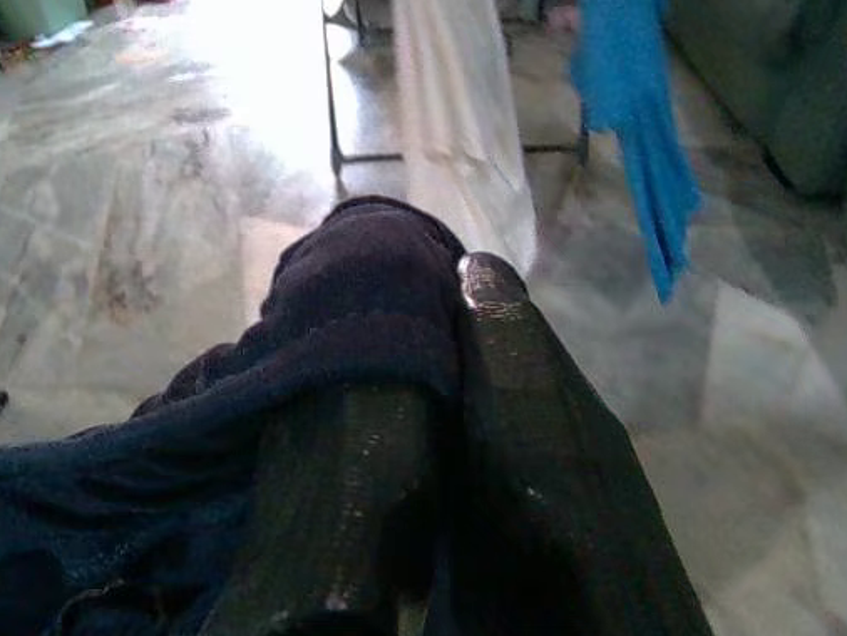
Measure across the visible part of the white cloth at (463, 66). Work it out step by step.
Physical size ~ 15.0 cm
Edges: (398, 70), (506, 64)
Apparent size = sqrt((506 - 398)**2 + (70 - 64)**2) = 108 px
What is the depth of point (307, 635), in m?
0.065
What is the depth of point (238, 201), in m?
1.511
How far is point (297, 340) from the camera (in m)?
0.068
